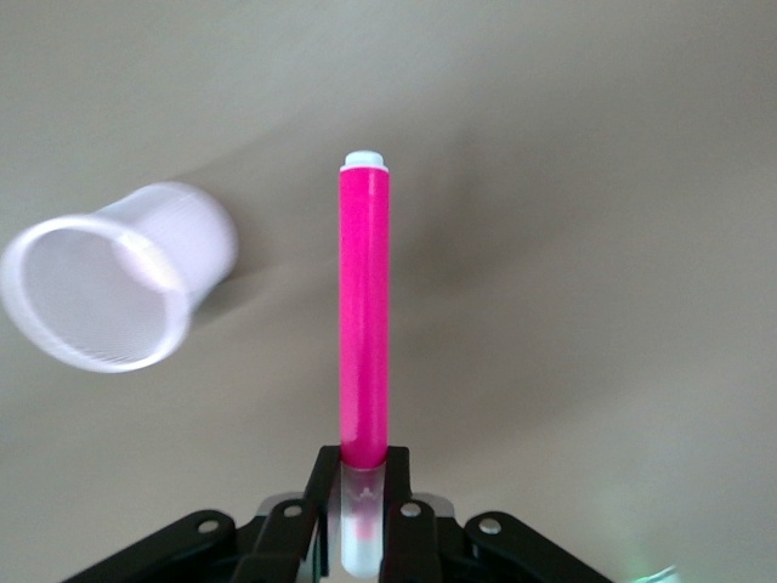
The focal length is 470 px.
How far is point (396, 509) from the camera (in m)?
0.119
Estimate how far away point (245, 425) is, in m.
0.404
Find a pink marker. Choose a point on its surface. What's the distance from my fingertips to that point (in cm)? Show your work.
Where the fingertips would meet: pixel (362, 474), depth: about 16.4 cm
Pink marker: pixel (362, 175), depth: about 13.2 cm
Ahead = object depth - fingertip depth = 13.2 - 16.4 = -3.2 cm
Right of the fingertips: about 0.2 cm
Down from the fingertips: about -9.6 cm
Total distance = sqrt(ahead^2 + right^2 + down^2) = sqrt((-3.2)^2 + 0.2^2 + (-9.6)^2) = 10.1 cm
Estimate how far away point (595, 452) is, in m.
0.417
